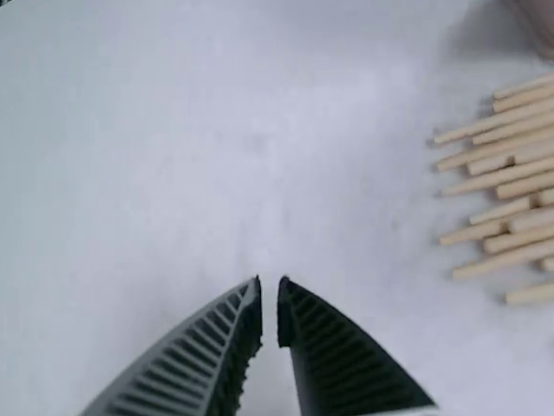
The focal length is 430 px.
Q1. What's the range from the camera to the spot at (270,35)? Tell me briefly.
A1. 250mm.

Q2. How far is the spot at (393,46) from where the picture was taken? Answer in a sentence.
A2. Its depth is about 213mm.

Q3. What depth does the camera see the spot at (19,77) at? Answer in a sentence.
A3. Its depth is about 343mm.

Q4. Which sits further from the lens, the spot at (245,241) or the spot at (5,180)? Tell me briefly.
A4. The spot at (5,180), by depth.

